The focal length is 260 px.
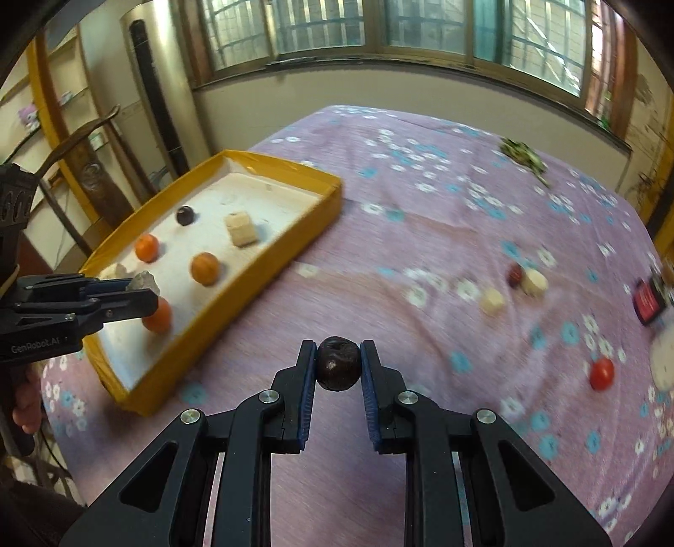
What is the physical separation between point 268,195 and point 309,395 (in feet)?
0.965

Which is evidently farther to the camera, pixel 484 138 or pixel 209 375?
pixel 484 138

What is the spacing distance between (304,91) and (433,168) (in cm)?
121.1

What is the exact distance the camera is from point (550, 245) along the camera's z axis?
0.775 ft

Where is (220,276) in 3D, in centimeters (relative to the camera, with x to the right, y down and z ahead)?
(-11.6, -0.5, 24.5)

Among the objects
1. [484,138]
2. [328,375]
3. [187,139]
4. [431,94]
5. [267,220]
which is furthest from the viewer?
[187,139]

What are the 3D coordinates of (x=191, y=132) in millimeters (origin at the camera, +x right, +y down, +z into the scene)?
(-1003, -1033, 1384)

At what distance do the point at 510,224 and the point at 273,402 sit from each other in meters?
0.321

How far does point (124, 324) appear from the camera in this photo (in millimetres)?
212

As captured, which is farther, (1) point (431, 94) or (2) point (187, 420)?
(1) point (431, 94)

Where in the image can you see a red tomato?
(601,373)

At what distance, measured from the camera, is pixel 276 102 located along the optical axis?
4.107 ft

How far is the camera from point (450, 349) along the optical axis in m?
0.177

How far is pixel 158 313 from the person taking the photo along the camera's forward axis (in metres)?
0.191

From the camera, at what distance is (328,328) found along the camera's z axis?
20.4 cm

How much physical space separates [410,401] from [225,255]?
0.245 metres

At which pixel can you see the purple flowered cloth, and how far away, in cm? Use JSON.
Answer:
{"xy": [421, 235], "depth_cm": 25.8}

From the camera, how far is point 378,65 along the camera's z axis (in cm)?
87.9

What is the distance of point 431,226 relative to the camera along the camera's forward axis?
26.5cm
